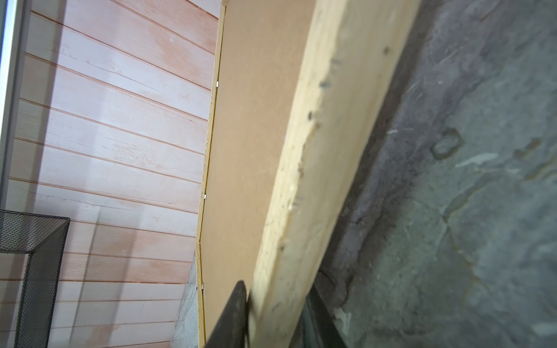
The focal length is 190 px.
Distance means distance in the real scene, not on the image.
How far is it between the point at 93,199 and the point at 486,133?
1.973 ft

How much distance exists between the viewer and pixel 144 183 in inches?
18.09

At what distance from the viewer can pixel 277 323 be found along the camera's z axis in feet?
0.23

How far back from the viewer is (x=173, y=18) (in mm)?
404

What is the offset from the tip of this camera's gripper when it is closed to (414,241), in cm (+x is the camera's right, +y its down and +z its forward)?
(7.0, -2.3, 0.1)

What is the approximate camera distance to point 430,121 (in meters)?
0.10

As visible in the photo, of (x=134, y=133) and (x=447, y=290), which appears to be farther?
(x=134, y=133)

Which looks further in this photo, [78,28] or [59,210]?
[59,210]

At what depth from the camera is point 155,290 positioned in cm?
53.0

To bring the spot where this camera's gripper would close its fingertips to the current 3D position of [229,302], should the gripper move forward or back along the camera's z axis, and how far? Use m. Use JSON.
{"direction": "back", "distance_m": 0.025}

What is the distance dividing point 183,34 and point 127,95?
17.0 cm

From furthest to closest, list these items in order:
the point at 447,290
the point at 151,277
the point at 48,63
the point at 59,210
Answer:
the point at 151,277 > the point at 59,210 > the point at 48,63 > the point at 447,290

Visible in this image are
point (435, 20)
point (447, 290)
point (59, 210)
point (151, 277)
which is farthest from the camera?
point (151, 277)

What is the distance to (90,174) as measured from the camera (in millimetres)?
418

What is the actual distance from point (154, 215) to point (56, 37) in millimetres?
364

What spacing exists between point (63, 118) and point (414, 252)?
0.58 metres

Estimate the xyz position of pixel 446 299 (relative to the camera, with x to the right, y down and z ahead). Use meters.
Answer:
(0.072, 0.046, 0.081)

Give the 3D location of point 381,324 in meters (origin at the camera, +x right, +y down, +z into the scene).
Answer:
(0.056, 0.069, 0.100)

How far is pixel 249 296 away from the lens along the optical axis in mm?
74

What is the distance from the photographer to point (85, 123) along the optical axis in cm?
39.4

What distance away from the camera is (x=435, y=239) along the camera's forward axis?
0.09 meters

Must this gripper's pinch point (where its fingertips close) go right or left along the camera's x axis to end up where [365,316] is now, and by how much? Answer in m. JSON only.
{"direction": "right", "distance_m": 0.052}

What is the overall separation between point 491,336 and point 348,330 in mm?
64

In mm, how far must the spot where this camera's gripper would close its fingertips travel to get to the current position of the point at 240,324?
34

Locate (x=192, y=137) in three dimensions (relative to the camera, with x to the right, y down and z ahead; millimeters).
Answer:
(-194, -96, 472)

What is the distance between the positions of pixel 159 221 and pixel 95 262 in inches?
6.38

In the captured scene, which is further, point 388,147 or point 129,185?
point 129,185
